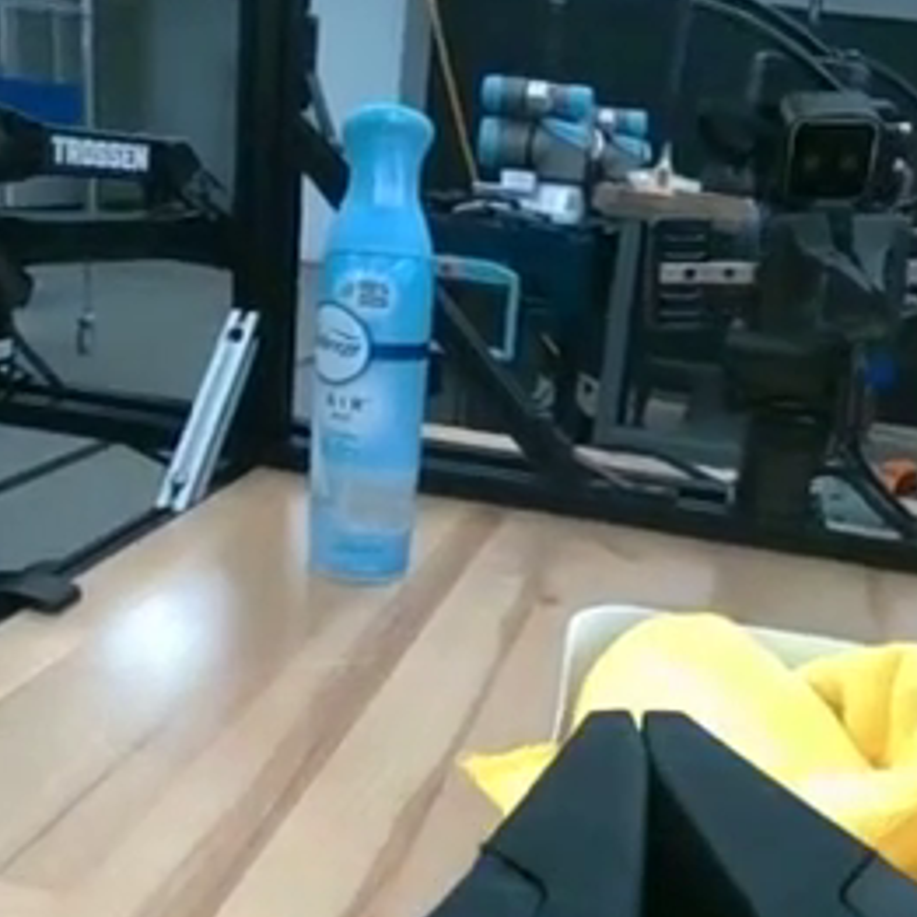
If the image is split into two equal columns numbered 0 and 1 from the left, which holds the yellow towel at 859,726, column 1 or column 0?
column 1
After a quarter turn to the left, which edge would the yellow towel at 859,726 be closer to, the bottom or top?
top
